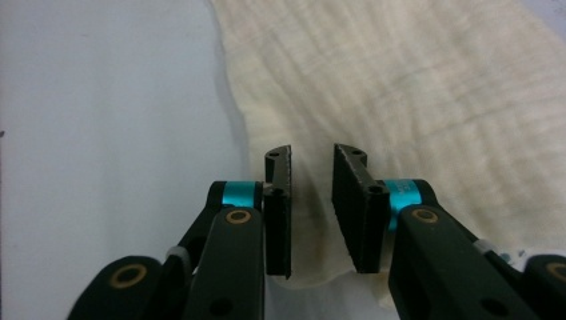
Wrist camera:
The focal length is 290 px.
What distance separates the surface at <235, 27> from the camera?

About 14.2cm

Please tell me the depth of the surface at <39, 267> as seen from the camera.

About 10.9cm

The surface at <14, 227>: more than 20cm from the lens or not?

No

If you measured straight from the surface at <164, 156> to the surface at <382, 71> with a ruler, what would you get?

About 10.1cm

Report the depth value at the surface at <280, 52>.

About 13.5cm

